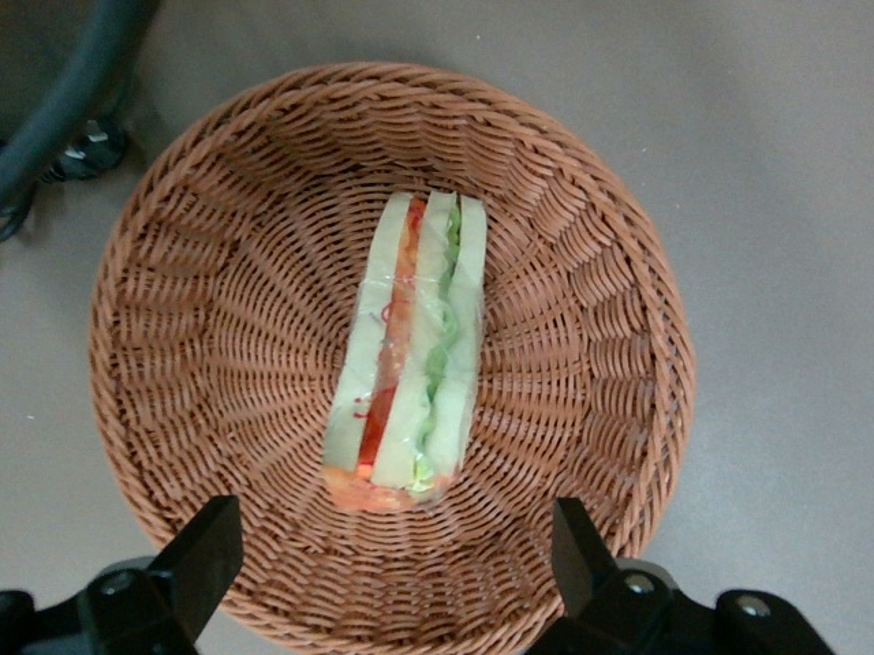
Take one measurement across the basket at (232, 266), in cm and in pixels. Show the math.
Actual size ≈ 29.2 cm
Opposite edges: (90, 355), (692, 361)
Size in pixels = sqrt((692 - 90)^2 + (361 - 355)^2) = 602 px
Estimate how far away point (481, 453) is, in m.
0.285
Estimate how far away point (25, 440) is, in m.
0.351
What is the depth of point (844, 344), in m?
0.266
